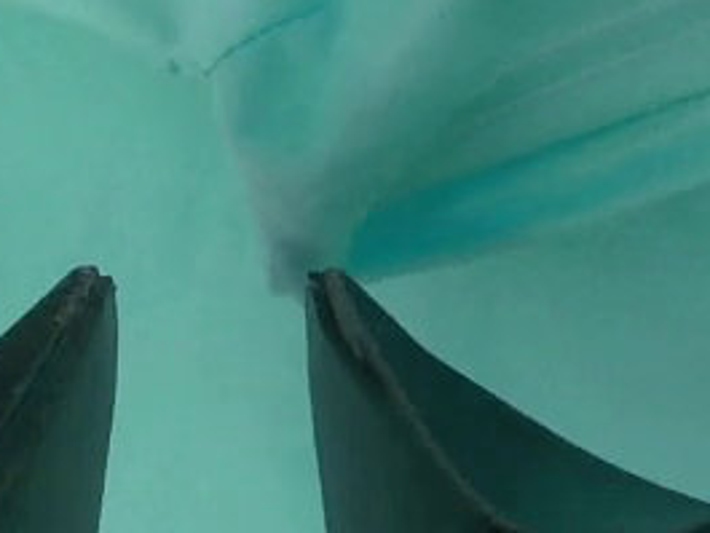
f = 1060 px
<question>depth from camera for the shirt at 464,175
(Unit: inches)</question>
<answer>7.6</answer>
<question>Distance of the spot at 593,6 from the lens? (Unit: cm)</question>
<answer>17.4</answer>
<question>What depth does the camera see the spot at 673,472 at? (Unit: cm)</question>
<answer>21.1</answer>
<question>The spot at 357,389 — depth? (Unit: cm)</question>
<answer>10.4</answer>
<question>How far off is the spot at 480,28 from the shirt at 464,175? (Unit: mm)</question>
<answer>28</answer>
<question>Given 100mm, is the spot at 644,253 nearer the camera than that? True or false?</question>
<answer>False.</answer>
